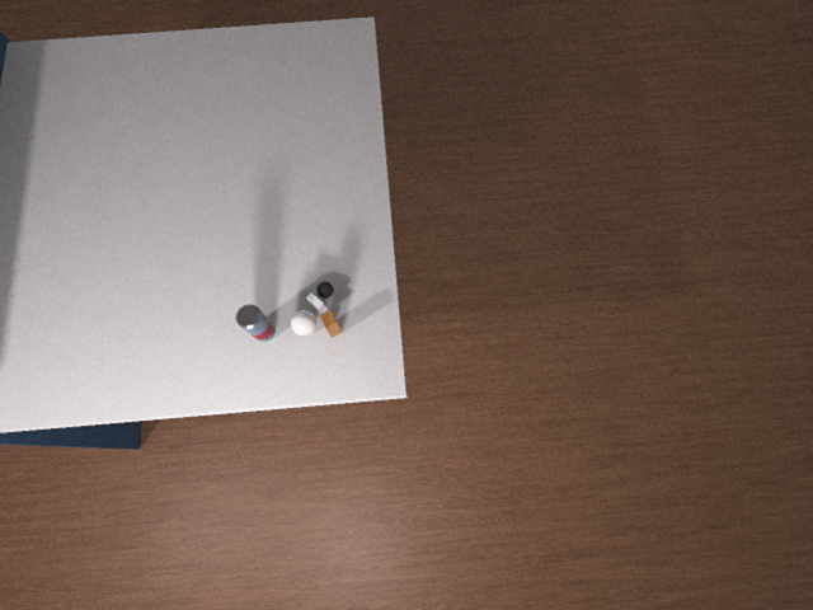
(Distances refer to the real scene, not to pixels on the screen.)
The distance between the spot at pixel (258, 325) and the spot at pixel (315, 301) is 5.7 in.
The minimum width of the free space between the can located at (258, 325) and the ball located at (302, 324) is 1.6 in.
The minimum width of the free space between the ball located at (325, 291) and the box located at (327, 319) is 2.1 in.
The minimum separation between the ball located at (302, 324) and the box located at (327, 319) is 0.7 in.
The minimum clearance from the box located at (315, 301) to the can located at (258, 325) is 3.7 in.
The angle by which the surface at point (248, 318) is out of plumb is 89°.
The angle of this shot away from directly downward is 17°.
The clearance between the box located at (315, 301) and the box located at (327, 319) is 1.2 in.
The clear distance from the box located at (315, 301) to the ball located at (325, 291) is 0.4 in.
